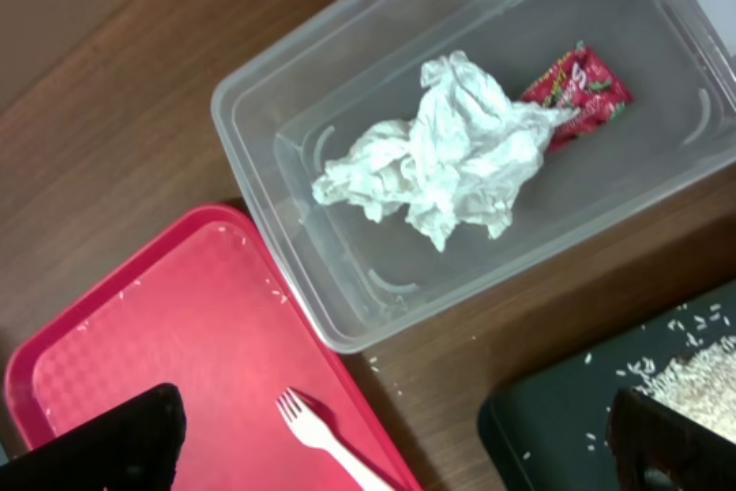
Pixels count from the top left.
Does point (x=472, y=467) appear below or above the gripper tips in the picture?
Below.
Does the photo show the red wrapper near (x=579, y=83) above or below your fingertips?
Above.
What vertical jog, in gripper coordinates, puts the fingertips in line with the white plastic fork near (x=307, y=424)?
Down by 20.9 centimeters.
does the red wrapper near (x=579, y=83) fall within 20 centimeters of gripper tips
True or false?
False.
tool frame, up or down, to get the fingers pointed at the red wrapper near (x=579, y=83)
Up.
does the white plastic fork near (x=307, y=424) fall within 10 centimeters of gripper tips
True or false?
False.
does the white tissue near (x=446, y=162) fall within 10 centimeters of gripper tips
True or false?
False.
